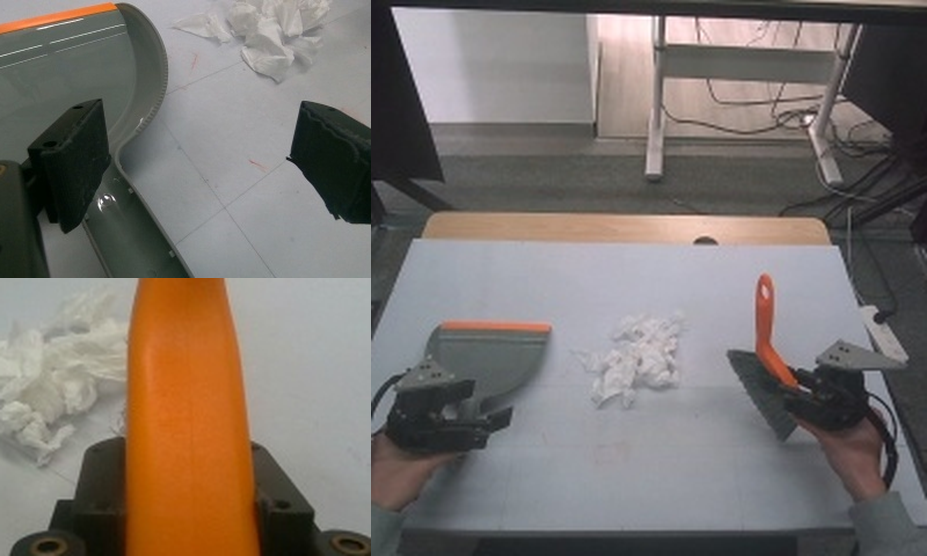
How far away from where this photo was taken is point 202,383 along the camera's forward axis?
3.40 inches

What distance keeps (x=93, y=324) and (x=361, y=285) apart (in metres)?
0.184

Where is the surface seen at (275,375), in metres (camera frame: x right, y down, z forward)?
(0.050, -0.023, 0.270)

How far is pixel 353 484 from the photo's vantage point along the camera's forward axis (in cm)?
20.9

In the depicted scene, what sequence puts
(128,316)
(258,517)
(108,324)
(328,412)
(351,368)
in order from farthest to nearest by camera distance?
(128,316), (108,324), (351,368), (328,412), (258,517)

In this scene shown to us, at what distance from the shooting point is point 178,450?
8.0 cm

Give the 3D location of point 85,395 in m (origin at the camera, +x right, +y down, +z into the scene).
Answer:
(-0.059, -0.012, 0.262)

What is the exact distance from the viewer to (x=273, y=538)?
76 millimetres

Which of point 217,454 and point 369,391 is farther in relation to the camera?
point 369,391

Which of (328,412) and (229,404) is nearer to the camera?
(229,404)

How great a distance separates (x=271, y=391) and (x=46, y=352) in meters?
0.127

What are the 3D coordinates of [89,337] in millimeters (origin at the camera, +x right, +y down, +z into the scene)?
(-60, -49, 280)

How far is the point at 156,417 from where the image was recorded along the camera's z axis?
0.271ft

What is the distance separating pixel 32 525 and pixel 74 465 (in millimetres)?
39

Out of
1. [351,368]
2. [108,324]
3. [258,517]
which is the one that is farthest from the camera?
[108,324]

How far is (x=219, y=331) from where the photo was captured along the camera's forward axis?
0.304 ft

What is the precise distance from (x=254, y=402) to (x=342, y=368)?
0.055 metres

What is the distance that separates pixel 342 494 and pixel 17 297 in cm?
29.8

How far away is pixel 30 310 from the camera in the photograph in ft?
1.166

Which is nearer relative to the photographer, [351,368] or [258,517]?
[258,517]

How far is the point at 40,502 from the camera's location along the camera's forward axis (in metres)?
0.214

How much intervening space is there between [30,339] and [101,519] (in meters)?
0.205

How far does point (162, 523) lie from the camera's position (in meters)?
0.074
